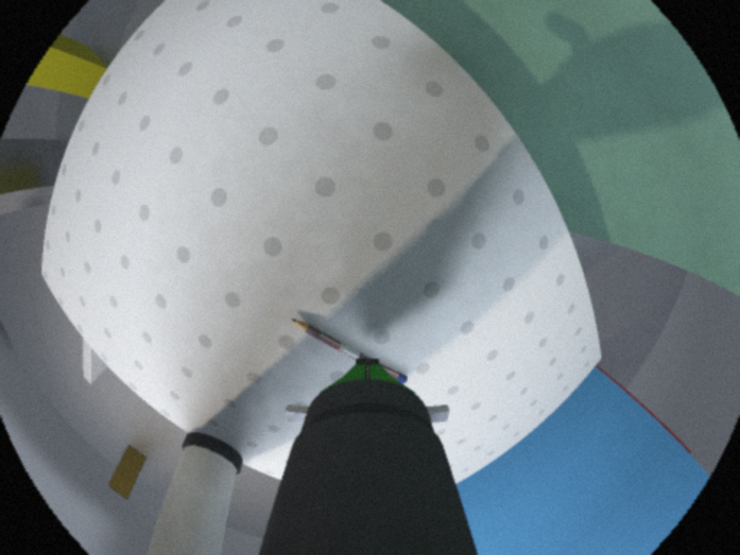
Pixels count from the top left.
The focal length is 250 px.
(1) Distance of the pencil at pixel 344,349 from the lens? (Unit: mm) Use a full sentence.
Solution: The pencil at pixel 344,349 is at a depth of 191 mm.
(2) Depth to the surface at 273,220, please. (Unit: mm) Use a full sentence.
Solution: Along the camera's viewing axis, the surface at 273,220 is 160 mm out.
(3) Depth-wise, the surface at 330,65 or the surface at 548,333: which comes first? Use a full sentence.
Solution: Between the surface at 330,65 and the surface at 548,333, the one closer to the camera is the surface at 330,65.
